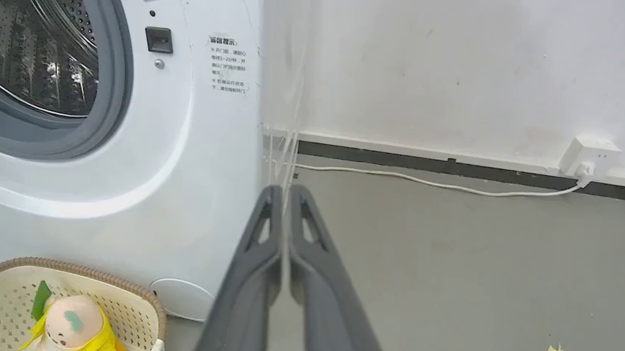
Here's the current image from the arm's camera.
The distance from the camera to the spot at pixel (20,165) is 427 mm.
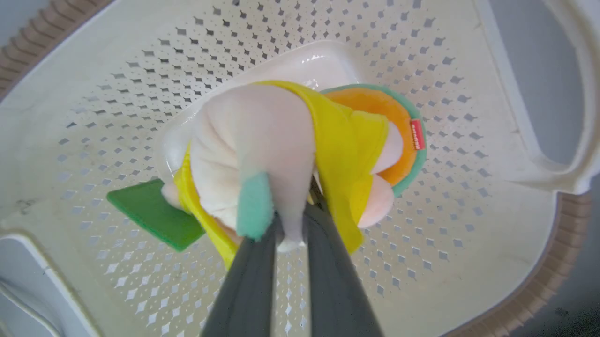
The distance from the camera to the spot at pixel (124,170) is 209 mm.
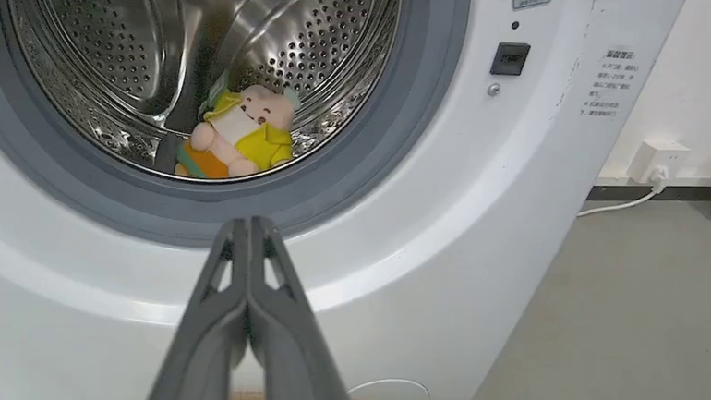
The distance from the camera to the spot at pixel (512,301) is 465 mm.
